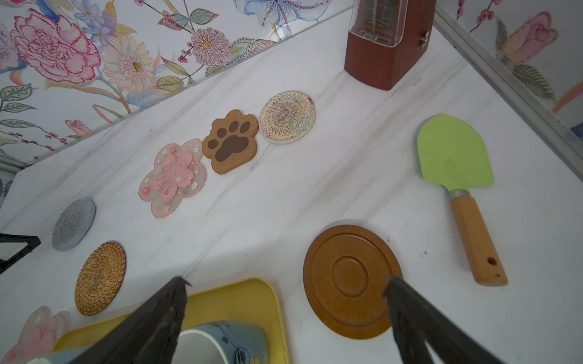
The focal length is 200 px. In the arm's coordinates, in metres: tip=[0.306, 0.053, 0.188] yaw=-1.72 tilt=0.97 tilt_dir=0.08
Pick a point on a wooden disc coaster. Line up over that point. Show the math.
Wooden disc coaster: pixel (350, 281)
Spot straight below the gripper: (327, 283)
Offset right in the image ≈ 0.025 m
Offset up in the image ≈ 0.003 m
Image right, in the arm's axes = (cos(yaw), sin(yaw)) = (cos(-1.72), sin(-1.72)) = (-0.149, -0.989)
Image up, in the arm's axes = (-sin(yaw), cos(yaw)) = (0.989, -0.149)
Move = offset right * image right + offset up * image up = 0.025 * (-0.149, -0.989) + 0.003 * (0.989, -0.149) = (-0.001, -0.025) m
Goal = tip + move = (0.306, 0.053) + (-0.001, -0.025) = (0.305, 0.028) m
Length of the move = sqrt((-0.001)^2 + (-0.025)^2) = 0.025 m
Already lined up (within 0.02 m)? 0.025 >= 0.02, so no
